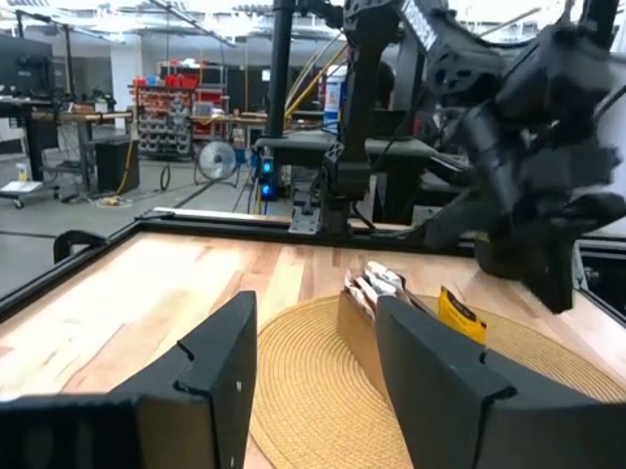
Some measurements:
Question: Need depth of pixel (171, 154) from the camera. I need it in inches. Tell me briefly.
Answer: The z-distance from the camera to pixel (171, 154) is 186.0 in.

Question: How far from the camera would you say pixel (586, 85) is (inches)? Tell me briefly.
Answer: Seen from the camera, pixel (586, 85) lies at a depth of 13.4 in.

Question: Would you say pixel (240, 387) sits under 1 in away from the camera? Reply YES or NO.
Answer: NO

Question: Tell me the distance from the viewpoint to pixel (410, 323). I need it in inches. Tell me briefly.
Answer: In camera coordinates, pixel (410, 323) has a depth of 3.5 in.

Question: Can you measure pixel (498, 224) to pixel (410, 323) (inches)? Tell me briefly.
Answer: Straight-line distance, pixel (498, 224) to pixel (410, 323): 12.9 in.

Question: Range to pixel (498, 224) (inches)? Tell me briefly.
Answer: The depth of pixel (498, 224) is 15.0 in.

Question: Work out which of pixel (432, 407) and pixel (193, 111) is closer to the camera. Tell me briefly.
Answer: Looking at pixel (432, 407) and pixel (193, 111), what sits nearer the lens is pixel (432, 407).

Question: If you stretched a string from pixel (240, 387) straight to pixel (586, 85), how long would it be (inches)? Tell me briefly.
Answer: The direct distance between pixel (240, 387) and pixel (586, 85) works out to 14.7 in.

